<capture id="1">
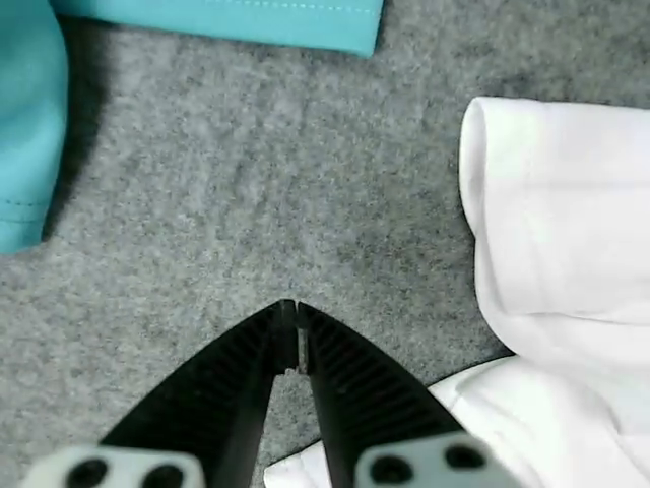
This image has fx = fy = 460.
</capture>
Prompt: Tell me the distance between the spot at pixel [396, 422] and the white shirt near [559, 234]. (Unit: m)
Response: 0.103 metres

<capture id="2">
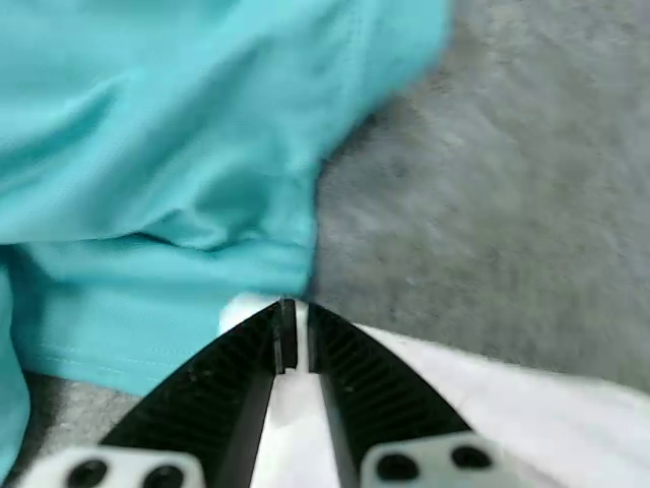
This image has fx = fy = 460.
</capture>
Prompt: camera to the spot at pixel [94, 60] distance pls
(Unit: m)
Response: 0.166 metres

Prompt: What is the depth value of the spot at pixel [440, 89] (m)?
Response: 0.195 metres

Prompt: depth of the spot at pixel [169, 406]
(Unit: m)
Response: 0.089 metres

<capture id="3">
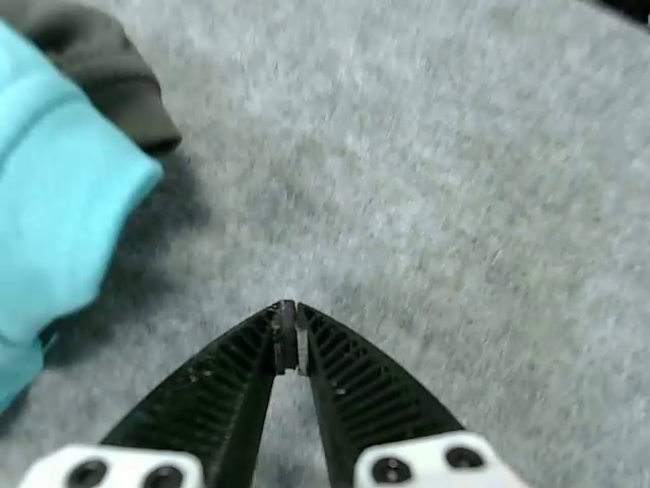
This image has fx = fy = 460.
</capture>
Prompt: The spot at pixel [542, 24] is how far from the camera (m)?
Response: 0.188 metres

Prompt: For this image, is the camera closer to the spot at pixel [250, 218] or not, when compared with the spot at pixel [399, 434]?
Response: nope

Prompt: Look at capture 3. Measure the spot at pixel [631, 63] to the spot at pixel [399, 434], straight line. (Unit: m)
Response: 0.186 metres

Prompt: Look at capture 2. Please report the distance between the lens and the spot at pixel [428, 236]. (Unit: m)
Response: 0.197 metres

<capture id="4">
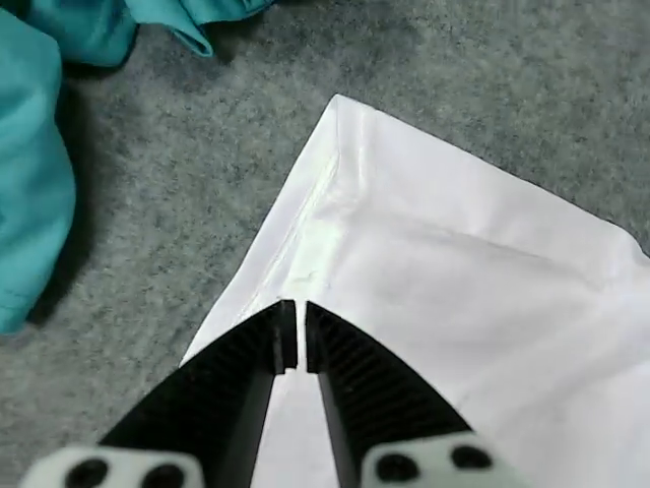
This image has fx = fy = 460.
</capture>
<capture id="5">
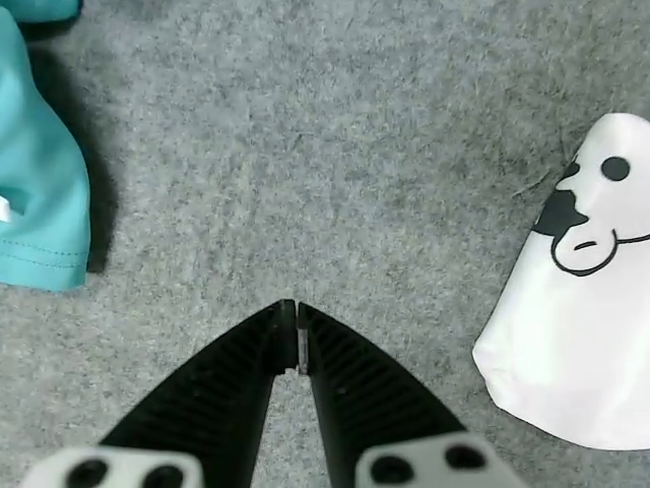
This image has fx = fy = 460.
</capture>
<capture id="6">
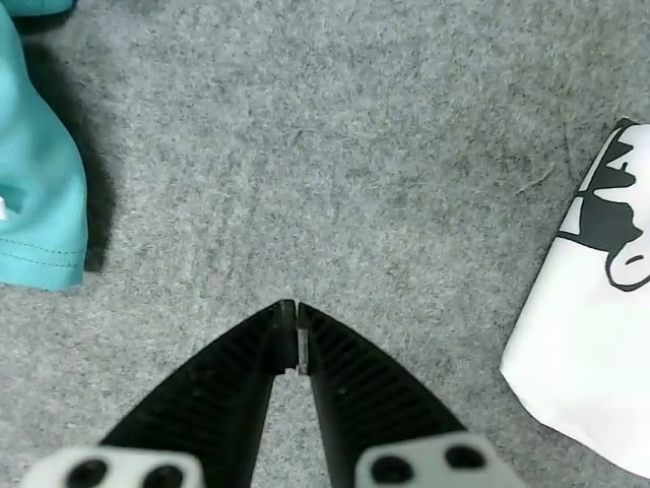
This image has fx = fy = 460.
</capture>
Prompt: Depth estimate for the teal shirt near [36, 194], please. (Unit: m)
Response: 0.191 metres

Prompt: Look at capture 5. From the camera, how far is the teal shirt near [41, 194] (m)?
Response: 0.194 metres

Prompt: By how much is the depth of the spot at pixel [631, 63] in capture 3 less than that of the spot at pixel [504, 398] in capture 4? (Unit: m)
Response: 0.033 metres

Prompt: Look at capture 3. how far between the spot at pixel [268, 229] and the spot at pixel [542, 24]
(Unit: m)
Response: 0.139 metres

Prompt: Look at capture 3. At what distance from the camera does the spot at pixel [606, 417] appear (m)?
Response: 0.156 metres

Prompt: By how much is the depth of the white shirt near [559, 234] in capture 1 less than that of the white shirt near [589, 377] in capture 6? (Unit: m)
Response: 0.074 metres

